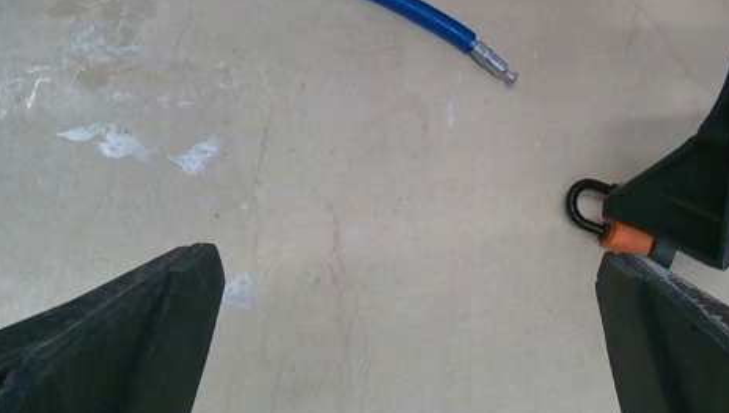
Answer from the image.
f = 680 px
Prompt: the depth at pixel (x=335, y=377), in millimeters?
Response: The depth is 348 millimeters.

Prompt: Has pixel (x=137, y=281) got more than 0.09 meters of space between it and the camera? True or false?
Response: true

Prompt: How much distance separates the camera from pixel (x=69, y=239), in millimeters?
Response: Around 326 millimeters.

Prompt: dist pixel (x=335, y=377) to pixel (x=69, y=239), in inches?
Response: Around 5.5 inches.

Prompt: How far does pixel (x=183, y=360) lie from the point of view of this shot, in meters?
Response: 0.135 meters from the camera.

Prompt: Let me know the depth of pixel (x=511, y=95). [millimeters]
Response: Pixel (x=511, y=95) sits about 400 millimeters away.

